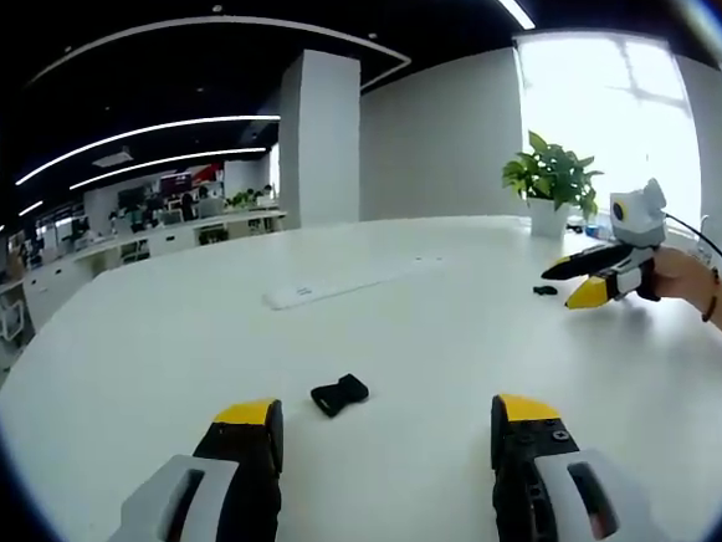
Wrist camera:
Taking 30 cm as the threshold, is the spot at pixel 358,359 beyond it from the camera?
no

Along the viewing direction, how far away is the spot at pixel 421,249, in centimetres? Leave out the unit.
45

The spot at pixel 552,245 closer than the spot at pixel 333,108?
yes

